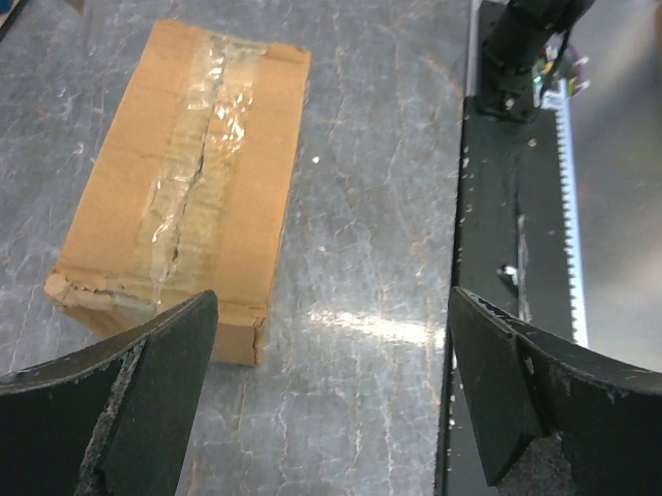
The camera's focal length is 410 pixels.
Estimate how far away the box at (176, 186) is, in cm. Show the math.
True size ≈ 11.1 cm
Edge pixels: (94, 168), (286, 210)
Apparent size = √((286 - 94)² + (210 - 168)²) = 197 px
Depth = focal length · true size / apparent size = 410 · 11.1 / 197 = 23.1 cm
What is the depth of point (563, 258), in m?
0.406
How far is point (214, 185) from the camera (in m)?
0.235
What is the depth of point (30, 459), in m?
0.061
